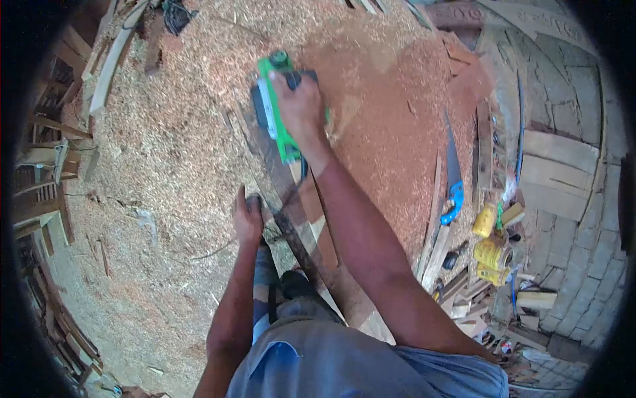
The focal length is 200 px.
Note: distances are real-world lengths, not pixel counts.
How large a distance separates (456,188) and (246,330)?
2.618 feet

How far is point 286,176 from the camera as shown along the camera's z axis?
1.646 ft

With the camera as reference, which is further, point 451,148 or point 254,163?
point 254,163

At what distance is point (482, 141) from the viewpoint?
0.613 meters

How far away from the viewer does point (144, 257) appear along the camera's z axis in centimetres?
90.0

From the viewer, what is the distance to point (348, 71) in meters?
0.458

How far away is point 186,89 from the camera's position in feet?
1.557

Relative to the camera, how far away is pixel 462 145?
1.970ft

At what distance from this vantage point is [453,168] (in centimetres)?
62.8

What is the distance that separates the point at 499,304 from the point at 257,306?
2043mm

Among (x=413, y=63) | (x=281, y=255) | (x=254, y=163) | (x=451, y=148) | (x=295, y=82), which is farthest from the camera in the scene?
(x=281, y=255)

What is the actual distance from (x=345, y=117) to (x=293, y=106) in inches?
9.64

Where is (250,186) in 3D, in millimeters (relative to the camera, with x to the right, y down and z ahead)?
(-432, -101, 1137)

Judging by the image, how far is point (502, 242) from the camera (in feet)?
2.281

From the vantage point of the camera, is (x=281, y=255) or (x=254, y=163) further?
(x=281, y=255)

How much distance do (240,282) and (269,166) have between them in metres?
0.282

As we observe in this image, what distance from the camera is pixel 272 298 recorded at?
0.572 meters

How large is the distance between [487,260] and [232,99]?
48.91 inches

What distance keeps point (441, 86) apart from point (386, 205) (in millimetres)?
467

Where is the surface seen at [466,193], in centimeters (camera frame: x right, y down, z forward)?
(57.0, -4.2, 67.1)

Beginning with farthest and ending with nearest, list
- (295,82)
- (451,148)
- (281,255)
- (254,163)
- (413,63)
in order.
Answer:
(281,255) → (254,163) → (451,148) → (413,63) → (295,82)

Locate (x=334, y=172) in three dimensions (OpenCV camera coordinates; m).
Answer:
(0.016, -0.048, 0.306)
